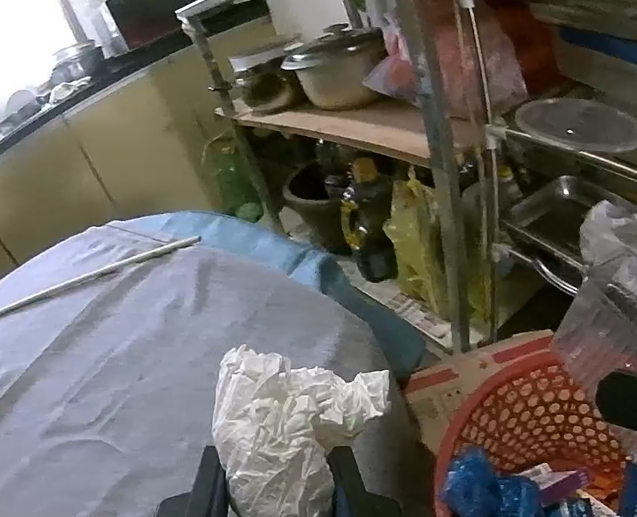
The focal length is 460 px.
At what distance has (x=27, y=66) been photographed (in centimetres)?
164.3

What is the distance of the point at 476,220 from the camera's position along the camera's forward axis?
65.7 centimetres

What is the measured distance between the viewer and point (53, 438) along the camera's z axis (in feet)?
1.142

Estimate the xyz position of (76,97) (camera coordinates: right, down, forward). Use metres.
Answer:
(-0.801, -0.594, 1.341)

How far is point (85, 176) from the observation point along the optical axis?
143.6cm

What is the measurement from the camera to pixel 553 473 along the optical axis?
36.7 centimetres

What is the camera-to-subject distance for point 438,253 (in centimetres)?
77.9

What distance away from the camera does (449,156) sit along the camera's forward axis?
57.5 cm

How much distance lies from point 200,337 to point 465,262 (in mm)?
436

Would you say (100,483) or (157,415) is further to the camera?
(157,415)

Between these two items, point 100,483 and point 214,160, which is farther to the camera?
point 214,160

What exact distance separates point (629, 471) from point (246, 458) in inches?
12.07

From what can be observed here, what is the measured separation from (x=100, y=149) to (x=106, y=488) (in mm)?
1411

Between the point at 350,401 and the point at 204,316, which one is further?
the point at 204,316

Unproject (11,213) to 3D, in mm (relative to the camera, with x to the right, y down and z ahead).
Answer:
(-1048, -205, 1318)

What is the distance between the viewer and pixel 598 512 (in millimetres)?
297

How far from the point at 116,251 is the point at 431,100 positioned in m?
0.466

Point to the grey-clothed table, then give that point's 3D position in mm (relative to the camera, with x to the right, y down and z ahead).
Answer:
(96, 399), at (-208, 127, 375)
